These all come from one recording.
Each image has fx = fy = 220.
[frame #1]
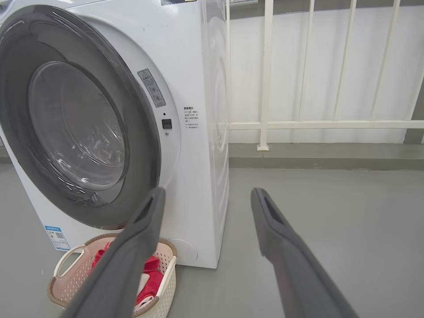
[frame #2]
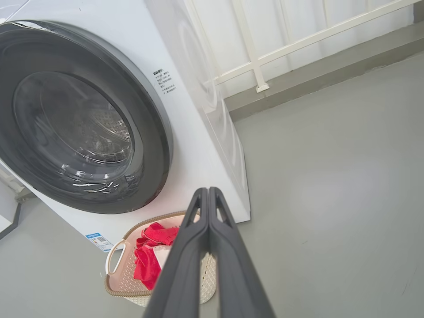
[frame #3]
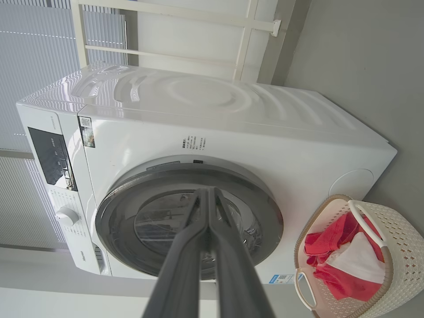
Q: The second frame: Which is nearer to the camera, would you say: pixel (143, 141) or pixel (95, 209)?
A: pixel (143, 141)
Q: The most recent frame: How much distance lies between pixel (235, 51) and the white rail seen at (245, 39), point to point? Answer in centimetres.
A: 9.2 cm
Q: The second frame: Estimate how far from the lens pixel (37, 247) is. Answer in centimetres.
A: 115.4 cm
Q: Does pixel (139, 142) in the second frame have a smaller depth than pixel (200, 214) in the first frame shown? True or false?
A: true
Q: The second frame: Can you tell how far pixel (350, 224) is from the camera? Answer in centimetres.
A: 55.8 cm
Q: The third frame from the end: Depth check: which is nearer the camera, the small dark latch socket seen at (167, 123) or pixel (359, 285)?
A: the small dark latch socket seen at (167, 123)
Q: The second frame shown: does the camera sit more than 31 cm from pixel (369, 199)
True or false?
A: true
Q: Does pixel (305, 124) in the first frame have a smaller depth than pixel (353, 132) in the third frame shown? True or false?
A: false
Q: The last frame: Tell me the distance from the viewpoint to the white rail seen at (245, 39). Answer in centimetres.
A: 118.2 cm
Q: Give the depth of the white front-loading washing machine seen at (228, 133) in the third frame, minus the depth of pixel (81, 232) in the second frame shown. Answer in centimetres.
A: -30.2 cm
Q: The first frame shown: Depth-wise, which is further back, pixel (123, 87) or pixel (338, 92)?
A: pixel (338, 92)
